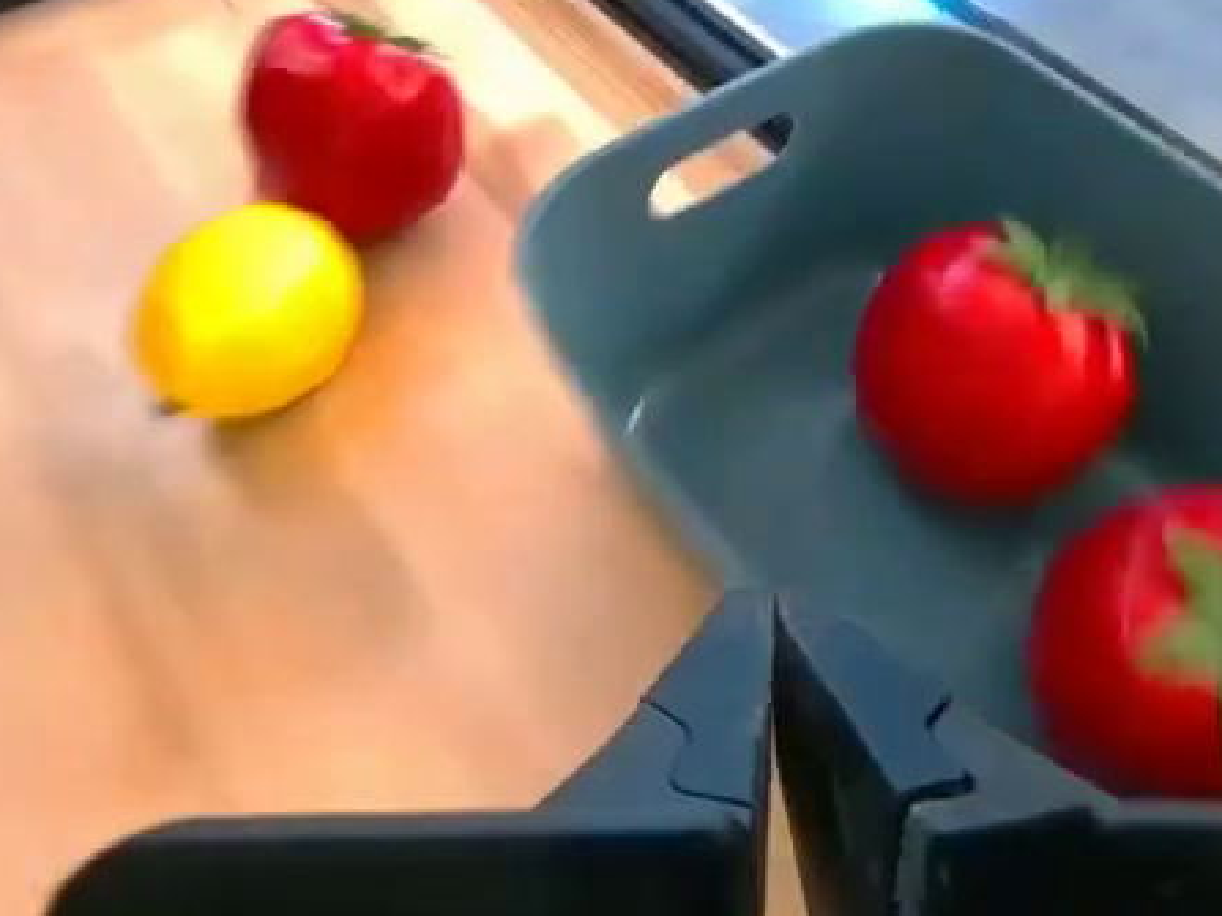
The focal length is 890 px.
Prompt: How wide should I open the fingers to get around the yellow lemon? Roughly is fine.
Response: 6 cm

